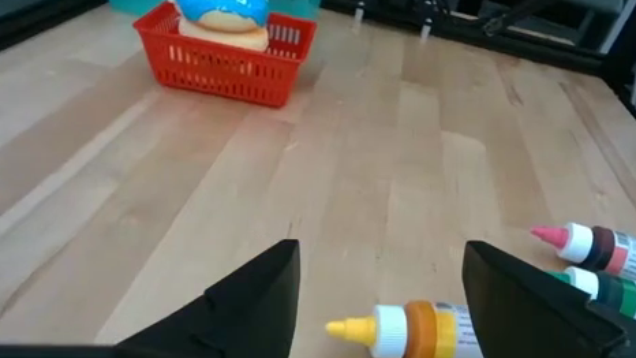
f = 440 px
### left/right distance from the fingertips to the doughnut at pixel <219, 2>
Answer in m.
For the doughnut at pixel <219, 2>: 0.115 m to the left.

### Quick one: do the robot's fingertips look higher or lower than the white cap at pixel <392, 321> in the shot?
The robot's fingertips are higher in the shot.

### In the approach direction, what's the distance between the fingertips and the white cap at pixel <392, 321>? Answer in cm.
About 9.6 cm.

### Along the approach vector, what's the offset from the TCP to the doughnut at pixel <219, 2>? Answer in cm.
Looks like 31.0 cm.

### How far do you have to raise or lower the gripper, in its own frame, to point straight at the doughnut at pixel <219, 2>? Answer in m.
The up/down offset of the doughnut at pixel <219, 2> from the tool axis, in gripper coordinates, is 0.072 m up.

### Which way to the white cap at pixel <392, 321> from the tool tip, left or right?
right

